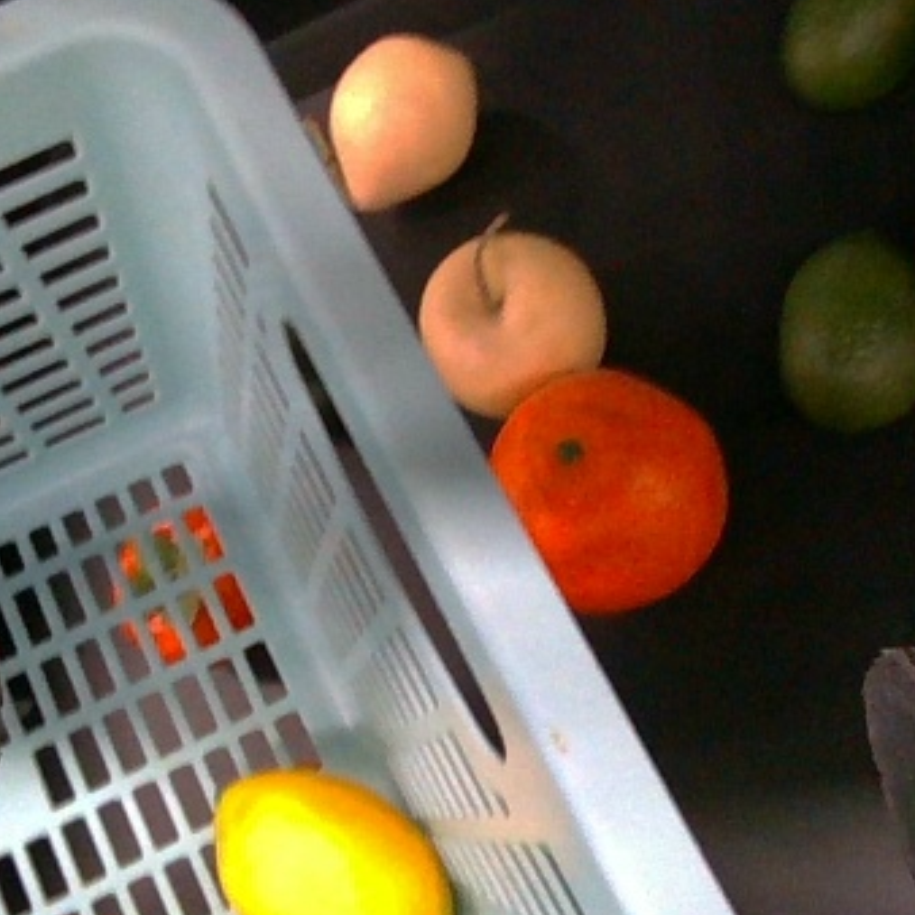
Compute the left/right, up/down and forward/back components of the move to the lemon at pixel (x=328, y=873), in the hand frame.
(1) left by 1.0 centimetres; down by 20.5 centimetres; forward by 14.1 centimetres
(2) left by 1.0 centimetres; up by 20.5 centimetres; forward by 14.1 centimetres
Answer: 1
